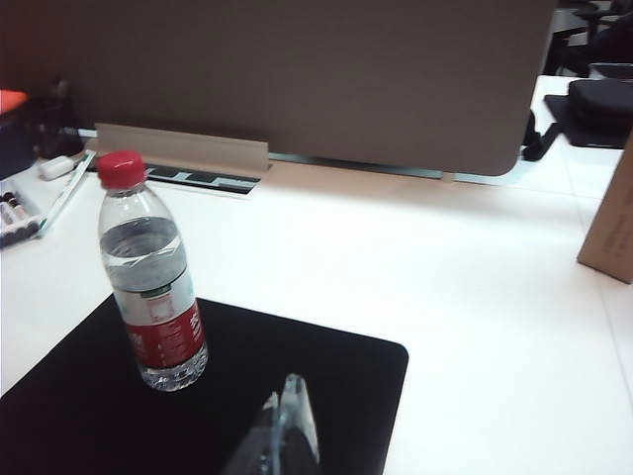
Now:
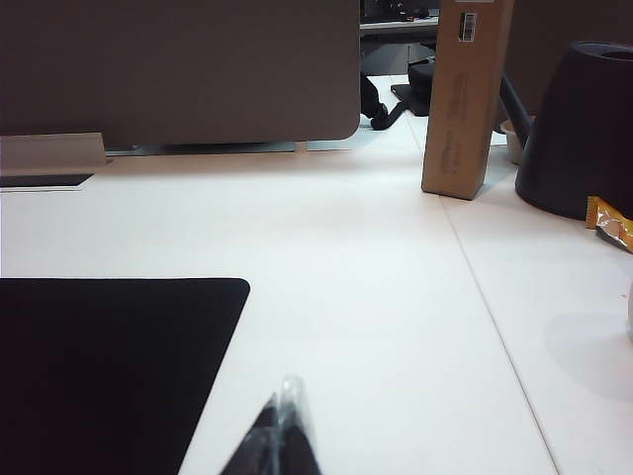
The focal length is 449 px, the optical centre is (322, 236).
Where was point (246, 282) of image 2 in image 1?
[405, 350]
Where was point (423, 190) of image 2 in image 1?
[579, 261]
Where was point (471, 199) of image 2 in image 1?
[629, 283]
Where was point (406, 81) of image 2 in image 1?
[562, 91]
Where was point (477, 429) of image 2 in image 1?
out of view
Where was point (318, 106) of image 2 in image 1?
[477, 144]
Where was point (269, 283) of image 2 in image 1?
[426, 353]
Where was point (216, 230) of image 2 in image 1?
[372, 274]
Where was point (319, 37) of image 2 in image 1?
[494, 80]
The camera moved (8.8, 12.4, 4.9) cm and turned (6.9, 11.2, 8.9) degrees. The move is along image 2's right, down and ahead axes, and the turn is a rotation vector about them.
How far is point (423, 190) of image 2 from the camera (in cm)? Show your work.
Same point in image 1: (579, 261)
Lens distortion: small
With the camera's turn undone = (579, 261) rotated by (-6.9, -11.2, -8.9) degrees = (479, 281)
Parallax in y = 281 - 190 = 91 px
Pixels from centre = 281 - 236 = 45 px
Depth = (focal length * move down - pixels from centre * move ahead) / parallax = (449 * 12.4 - 45 * 4.9) / 91 = (5567.6 - 220.5) / 91 = 5347.1 / 91 = 58.8 cm
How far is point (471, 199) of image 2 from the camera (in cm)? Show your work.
Same point in image 1: (629, 283)
Lens distortion: small
With the camera's turn undone = (629, 283) rotated by (-6.9, -11.2, -8.9) degrees = (524, 293)
Parallax in y = 293 - 199 = 94 px
Pixels from centre = 293 - 236 = 57 px
Depth = (focal length * move down - pixels from centre * move ahead) / parallax = (449 * 12.4 - 57 * 4.9) / 94 = (5567.6 - 279.3) / 94 = 5288.3 / 94 = 56.3 cm
